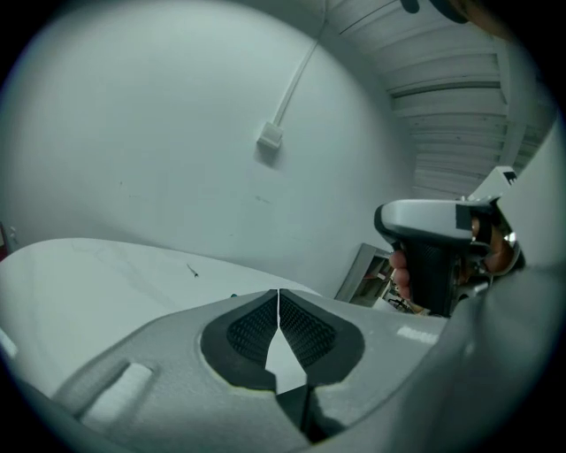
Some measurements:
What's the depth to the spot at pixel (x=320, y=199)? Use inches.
The spot at pixel (x=320, y=199) sits about 29.0 inches away.

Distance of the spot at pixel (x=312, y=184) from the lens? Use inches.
Depth: 27.0 inches.

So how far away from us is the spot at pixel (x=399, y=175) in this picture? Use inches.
Somewhere near 44.2 inches.

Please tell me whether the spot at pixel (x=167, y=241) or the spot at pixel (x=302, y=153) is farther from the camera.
Probably the spot at pixel (x=302, y=153).

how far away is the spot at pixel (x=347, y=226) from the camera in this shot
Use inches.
That's 36.2 inches.

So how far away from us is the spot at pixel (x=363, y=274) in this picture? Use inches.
Roughly 39.2 inches.

